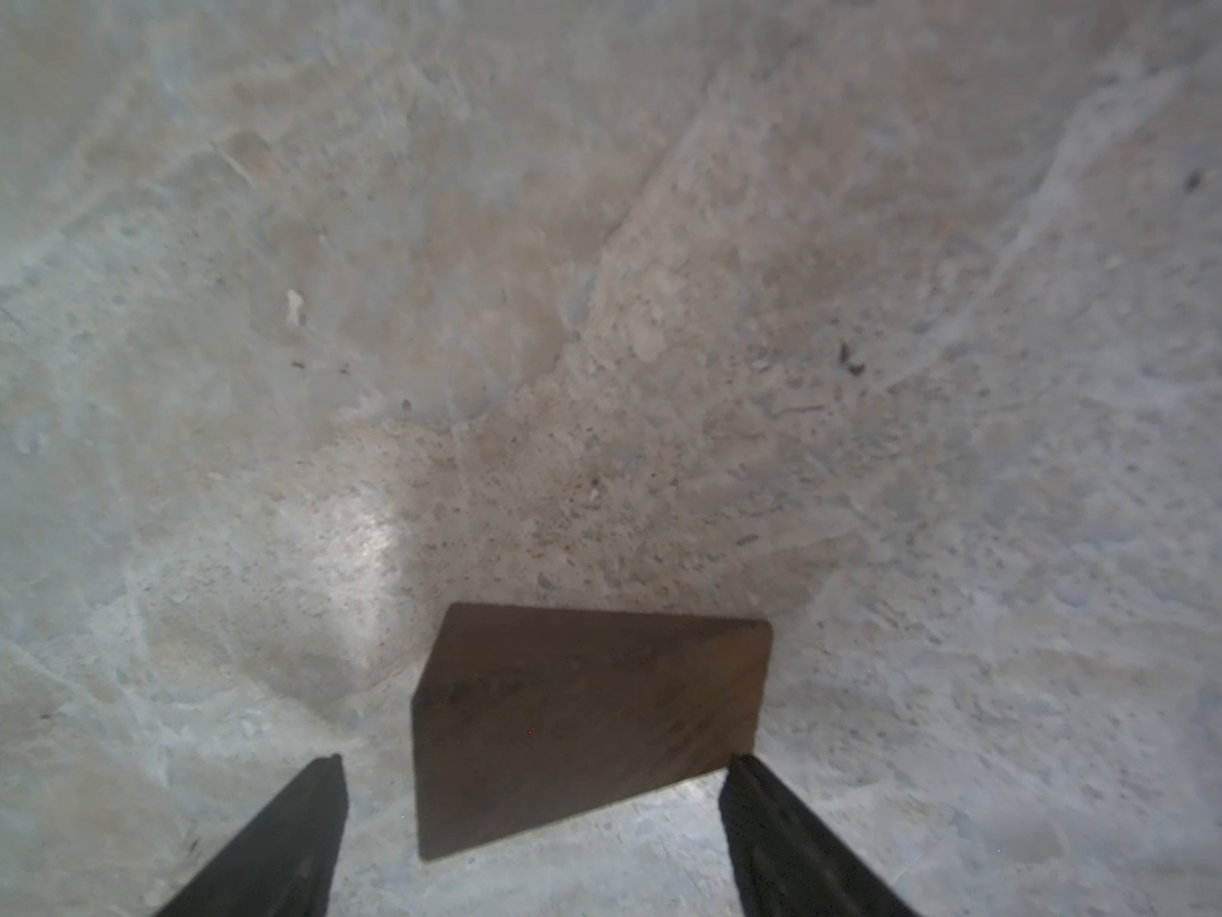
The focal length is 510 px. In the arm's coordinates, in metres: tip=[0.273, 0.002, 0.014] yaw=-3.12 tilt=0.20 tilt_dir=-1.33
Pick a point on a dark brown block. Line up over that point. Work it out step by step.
Dark brown block: pixel (588, 715)
Spot straight below the gripper: (530, 786)
Gap right in the image ≈ 0.009 m
Gap up in the image ≈ 0.020 m
Image right, in the arm's axes = (cos(yaw), sin(yaw)) = (cos(-3.12), sin(-3.12)) = (-1.000, -0.022)
Image up, in the arm's axes = (-sin(yaw), cos(yaw)) = (0.022, -1.000)
Move = gap right × image right + gap up × image up = 0.009 × (-1.000, -0.022) + 0.020 × (0.022, -1.000) = (-0.009, -0.020) m
Goal = tip + move = (0.273, 0.002) + (-0.009, -0.020) = (0.264, -0.018) m
Distance to move = √((-0.009)² + (-0.020)²) = 0.022 m
Lined up to begin with (within 0.02 m)? 0.022 ≥ 0.02, so no
